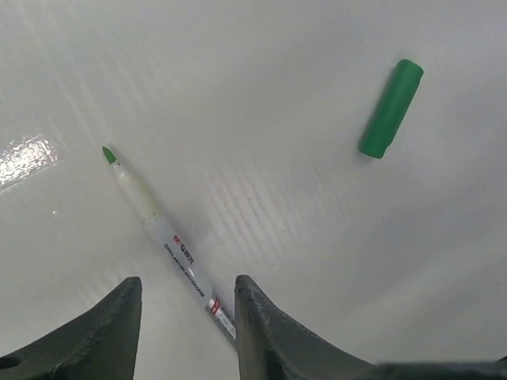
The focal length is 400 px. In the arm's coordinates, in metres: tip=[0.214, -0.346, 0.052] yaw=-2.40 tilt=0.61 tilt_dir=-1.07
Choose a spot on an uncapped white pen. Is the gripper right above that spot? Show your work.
Uncapped white pen: at (164, 239)
Spot straight below the gripper: (179, 255)
Offset right in the image ≈ -0.006 m
Offset up in the image ≈ 0.008 m
Image right, in the arm's axes = (cos(yaw), sin(yaw)) = (cos(-2.40), sin(-2.40)) = (-0.737, -0.675)
Image up, in the arm's axes = (-sin(yaw), cos(yaw)) = (0.675, -0.737)
Move = offset right · image right + offset up · image up = -0.006 · (-0.737, -0.675) + 0.008 · (0.675, -0.737) = (0.010, -0.002) m
Target = tip + move = (0.214, -0.346) + (0.010, -0.002) = (0.224, -0.348) m
Length of the move = √(0.010² + (-0.002)²) = 0.010 m
Lined up (within 0.02 m)? 0.010 < 0.02, so yes
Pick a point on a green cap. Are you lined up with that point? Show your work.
Green cap: at (391, 108)
Spot straight below the gripper: (179, 255)
Offset right in the image ≈ 0.093 m
Offset up in the image ≈ 0.065 m
Image right, in the arm's axes = (cos(yaw), sin(yaw)) = (cos(-2.40), sin(-2.40)) = (-0.737, -0.675)
Image up, in the arm's axes = (-sin(yaw), cos(yaw)) = (0.675, -0.737)
Move = offset right · image right + offset up · image up = 0.093 · (-0.737, -0.675) + 0.065 · (0.675, -0.737) = (-0.025, -0.111) m
Target = tip + move = (0.214, -0.346) + (-0.025, -0.111) = (0.189, -0.457) m
Length of the move = √((-0.025)² + (-0.111)²) = 0.114 m
Lined up (within 0.02 m)? 0.114 ≥ 0.02, so no
